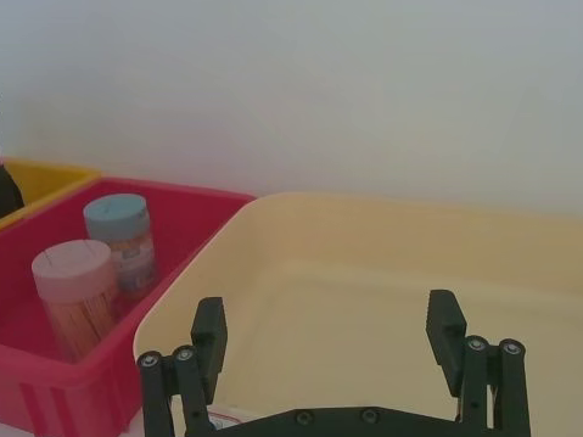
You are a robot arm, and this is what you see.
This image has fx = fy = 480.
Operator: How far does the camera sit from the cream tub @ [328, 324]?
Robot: 15 in
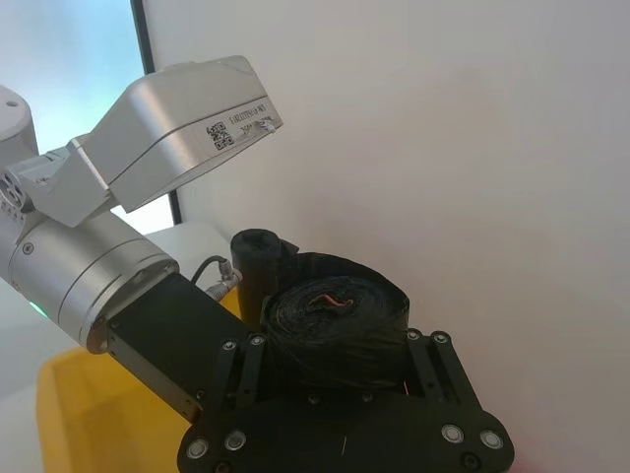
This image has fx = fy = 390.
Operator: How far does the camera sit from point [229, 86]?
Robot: 4 in
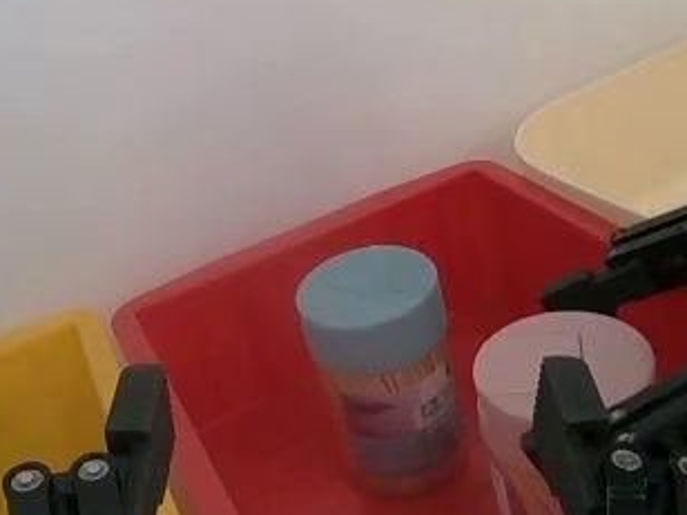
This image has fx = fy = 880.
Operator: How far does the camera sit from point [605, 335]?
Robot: 10 in
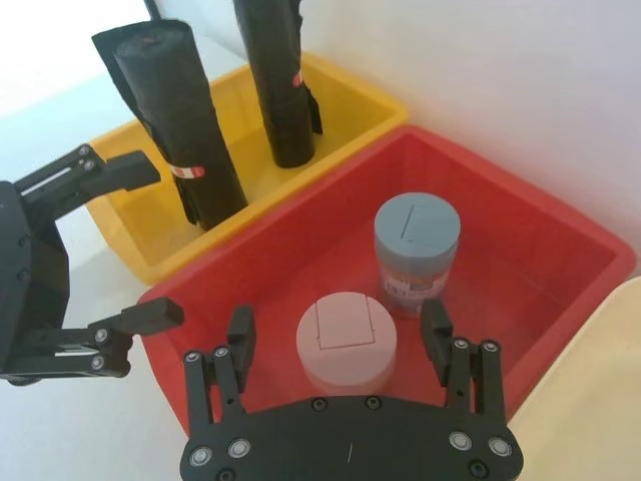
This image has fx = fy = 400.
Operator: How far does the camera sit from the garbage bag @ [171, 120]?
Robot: 10 in
